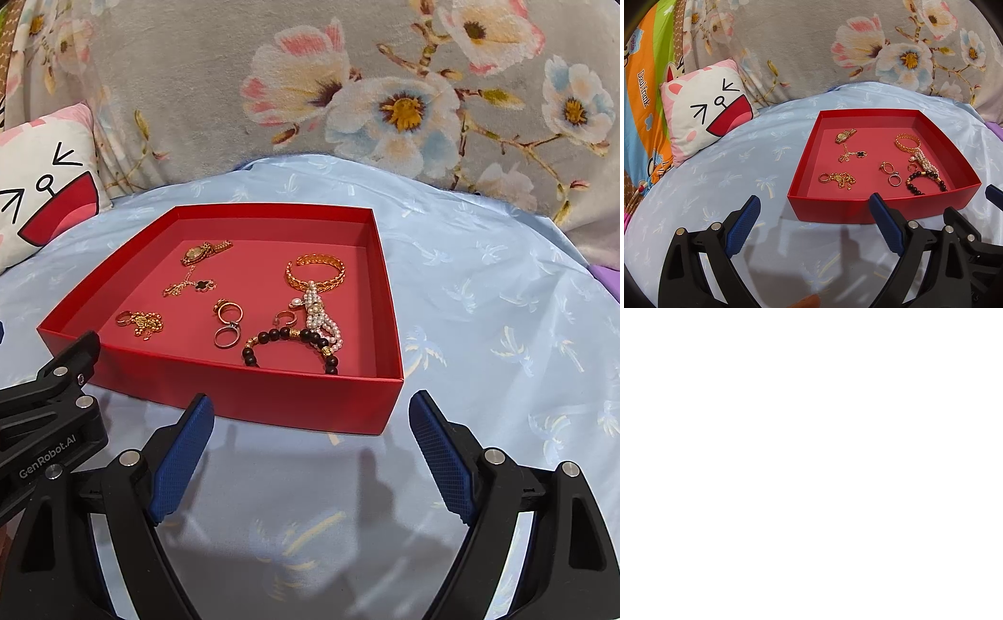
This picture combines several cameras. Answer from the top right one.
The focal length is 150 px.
I want to know how far pixel <784, 165> is from the grey floral blanket located at <801, 47>. 15.3 inches.
The grey floral blanket located at <801, 47>: more than 9.8 inches from the lens or not? (yes/no) Yes.
What depth would a depth sensor at the camera report for pixel <821, 245>? 5.2 inches.
What's the distance from my viewpoint to pixel <937, 162>? 7.5 inches.
Find the depth of pixel <733, 231>. 2.5 inches.
I wonder if pixel <778, 138> is further away from the camera than pixel <784, 165>. (yes/no) Yes.
So how far away from us is pixel <933, 100> in this picture? 13.1 inches.
distance from camera to pixel <721, 125>? 15.7 inches.
